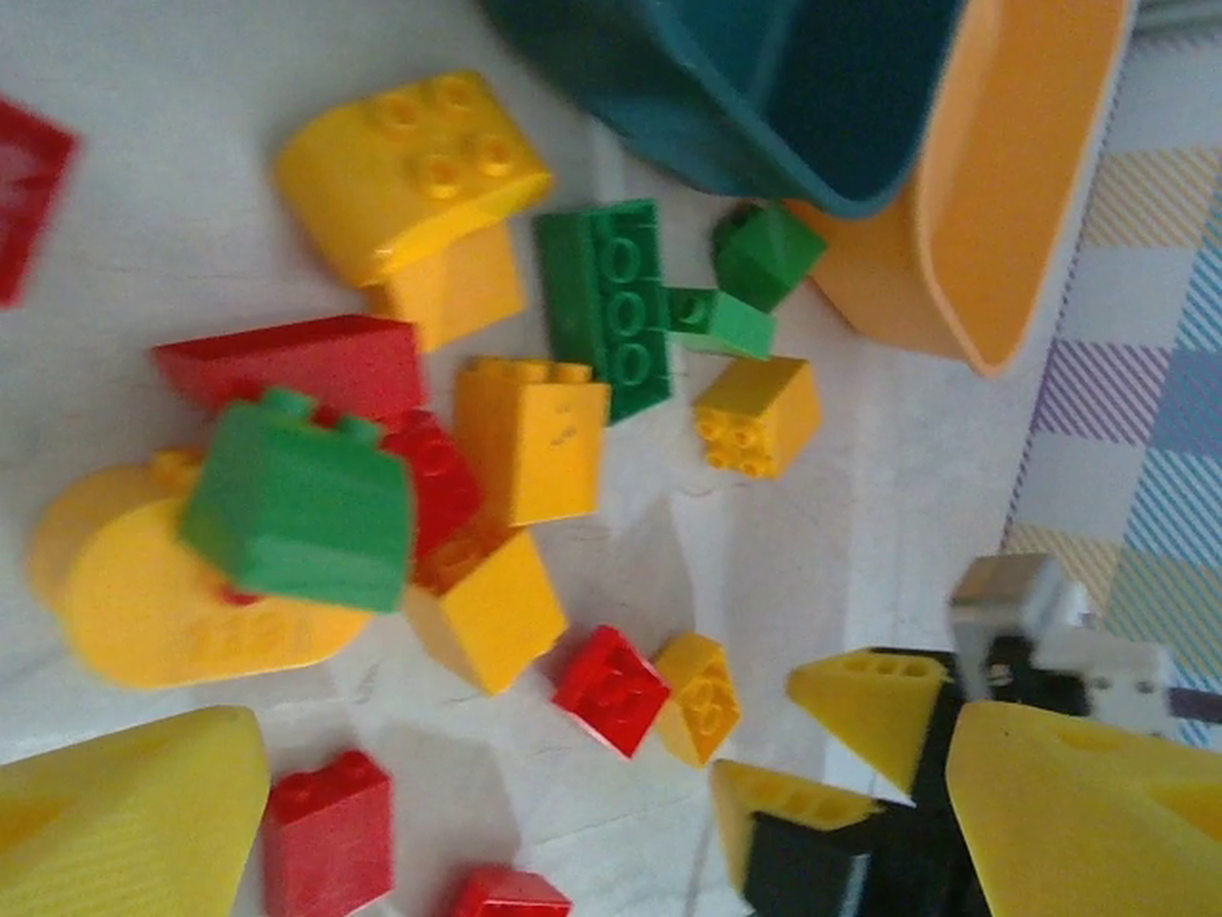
> If the robot was trying to centre the orange container at pixel column 919, row 256, did its aim overshoot to the right?
[1] no
[2] yes
1
> Viewed in portrait after an anticlockwise quarter-turn, does the green brick at pixel column 298, row 507 lie toward the bottom or top?
[1] top
[2] bottom
2
> If the camera were level and pointing due south, would the green brick at pixel column 298, row 507 be toward the west or east?
[1] west
[2] east
2
